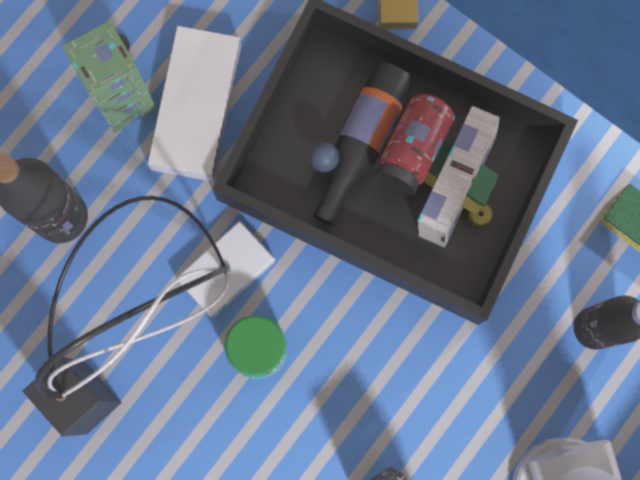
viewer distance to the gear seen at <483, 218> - 1.47 metres.
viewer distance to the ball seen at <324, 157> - 1.42 metres.
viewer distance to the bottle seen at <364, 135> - 1.45 metres.
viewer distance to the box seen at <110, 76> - 1.33 metres.
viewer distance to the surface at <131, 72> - 1.33 metres.
